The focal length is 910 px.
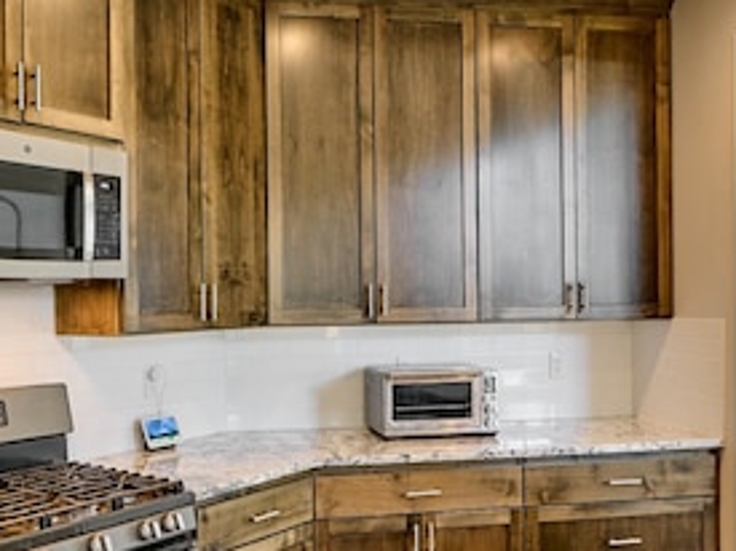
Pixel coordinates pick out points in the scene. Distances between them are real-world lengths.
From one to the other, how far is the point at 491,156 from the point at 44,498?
221 centimetres

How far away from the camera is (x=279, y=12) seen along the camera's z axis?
3507 millimetres

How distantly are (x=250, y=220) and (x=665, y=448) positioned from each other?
5.78ft

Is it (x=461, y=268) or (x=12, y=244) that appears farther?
(x=461, y=268)

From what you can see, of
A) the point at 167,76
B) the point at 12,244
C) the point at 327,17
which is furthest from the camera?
the point at 327,17

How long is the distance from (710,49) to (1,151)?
2.66 metres

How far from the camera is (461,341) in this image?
13.0 feet

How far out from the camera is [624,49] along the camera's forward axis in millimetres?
3879

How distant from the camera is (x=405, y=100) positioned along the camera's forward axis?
143 inches

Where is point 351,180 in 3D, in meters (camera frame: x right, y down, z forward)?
(-0.07, -0.35, 3.53)

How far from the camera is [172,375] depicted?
11.3 ft

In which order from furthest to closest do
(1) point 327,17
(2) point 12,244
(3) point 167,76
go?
(1) point 327,17
(3) point 167,76
(2) point 12,244

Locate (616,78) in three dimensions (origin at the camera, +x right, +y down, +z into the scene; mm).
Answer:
(1001, -786, 3865)

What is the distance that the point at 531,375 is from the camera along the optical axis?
13.3 ft

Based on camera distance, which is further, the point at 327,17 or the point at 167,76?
the point at 327,17

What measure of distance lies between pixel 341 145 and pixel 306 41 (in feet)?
1.35

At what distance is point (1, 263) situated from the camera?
235cm

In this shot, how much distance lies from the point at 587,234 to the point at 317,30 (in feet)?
4.41

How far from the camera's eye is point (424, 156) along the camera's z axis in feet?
11.9

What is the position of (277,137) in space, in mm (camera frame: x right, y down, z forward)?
(-348, -507, 3454)

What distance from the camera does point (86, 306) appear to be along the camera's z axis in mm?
2859

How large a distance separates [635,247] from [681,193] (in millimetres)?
275
